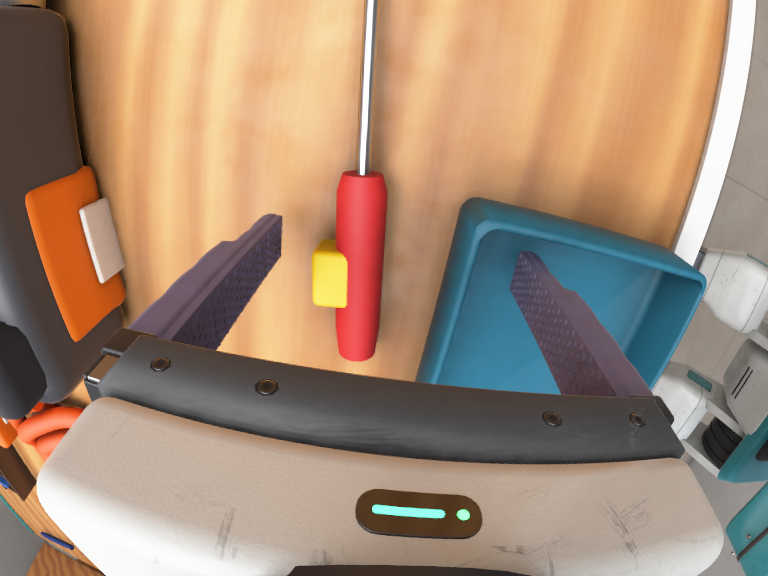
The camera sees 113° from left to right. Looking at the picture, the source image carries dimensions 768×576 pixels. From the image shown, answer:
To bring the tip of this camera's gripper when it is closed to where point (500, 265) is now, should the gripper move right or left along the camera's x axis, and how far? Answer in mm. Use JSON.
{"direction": "right", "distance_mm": 62}

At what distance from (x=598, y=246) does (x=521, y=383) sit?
133 mm

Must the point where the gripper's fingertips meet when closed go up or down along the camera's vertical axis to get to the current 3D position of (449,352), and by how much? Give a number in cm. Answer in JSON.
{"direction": "down", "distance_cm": 6.3}

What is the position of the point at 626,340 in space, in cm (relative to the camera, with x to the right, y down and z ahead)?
(18.2, 3.9, 25.1)

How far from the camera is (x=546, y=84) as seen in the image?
0.606ft

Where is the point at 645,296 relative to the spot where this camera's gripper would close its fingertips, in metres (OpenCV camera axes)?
(0.178, 0.025, 0.028)

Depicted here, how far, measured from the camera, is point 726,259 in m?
0.48

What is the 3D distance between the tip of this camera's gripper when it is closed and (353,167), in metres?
0.06

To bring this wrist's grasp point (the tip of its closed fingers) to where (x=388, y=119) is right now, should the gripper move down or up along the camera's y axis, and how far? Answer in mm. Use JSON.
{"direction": "up", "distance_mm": 73}

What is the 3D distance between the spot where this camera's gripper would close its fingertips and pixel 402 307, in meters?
0.06

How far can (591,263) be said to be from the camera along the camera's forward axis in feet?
0.74

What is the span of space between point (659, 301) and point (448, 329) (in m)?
0.16

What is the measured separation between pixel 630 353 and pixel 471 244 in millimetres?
172

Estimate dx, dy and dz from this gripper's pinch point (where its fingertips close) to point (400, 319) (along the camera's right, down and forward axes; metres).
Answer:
(0.002, 0.040, 0.050)

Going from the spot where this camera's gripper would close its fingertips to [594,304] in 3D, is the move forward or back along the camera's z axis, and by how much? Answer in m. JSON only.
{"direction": "forward", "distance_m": 0.032}

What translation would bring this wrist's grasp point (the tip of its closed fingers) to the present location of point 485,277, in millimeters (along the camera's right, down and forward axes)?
(54, 13, 27)

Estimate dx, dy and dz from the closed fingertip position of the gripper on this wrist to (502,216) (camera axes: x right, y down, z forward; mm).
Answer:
(49, -16, -25)

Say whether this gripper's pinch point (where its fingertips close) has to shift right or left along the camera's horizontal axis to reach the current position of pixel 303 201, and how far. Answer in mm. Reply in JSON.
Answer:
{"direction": "left", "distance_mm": 56}

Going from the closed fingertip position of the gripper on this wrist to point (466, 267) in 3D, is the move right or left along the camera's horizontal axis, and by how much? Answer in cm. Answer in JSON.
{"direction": "right", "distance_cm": 3.1}

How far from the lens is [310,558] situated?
42 mm
